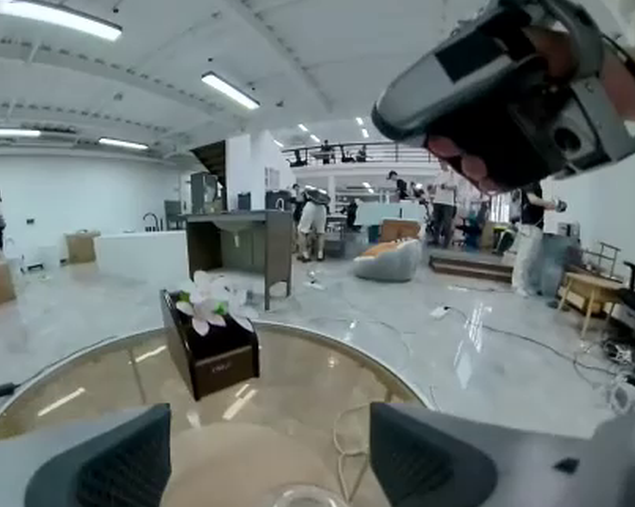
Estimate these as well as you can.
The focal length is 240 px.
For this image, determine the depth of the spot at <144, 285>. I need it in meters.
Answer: 2.32 metres
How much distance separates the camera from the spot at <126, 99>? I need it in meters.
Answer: 3.16 metres
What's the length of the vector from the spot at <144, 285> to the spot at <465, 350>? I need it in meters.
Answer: 3.13 metres
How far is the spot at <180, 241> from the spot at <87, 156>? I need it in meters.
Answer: 4.66 metres
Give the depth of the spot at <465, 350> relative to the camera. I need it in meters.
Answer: 1.34 metres
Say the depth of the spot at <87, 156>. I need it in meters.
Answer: 4.17 metres
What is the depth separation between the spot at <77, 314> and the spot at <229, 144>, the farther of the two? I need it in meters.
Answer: 4.07 metres
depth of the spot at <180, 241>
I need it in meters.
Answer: 2.81 metres
